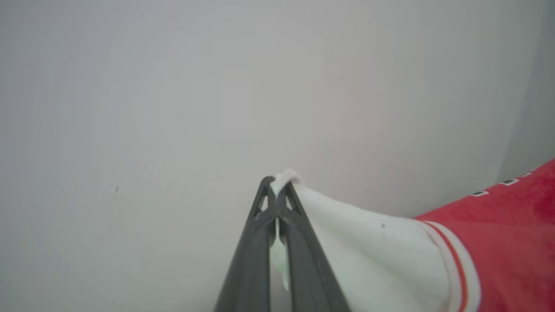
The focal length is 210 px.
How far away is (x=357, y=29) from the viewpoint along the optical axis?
358 mm
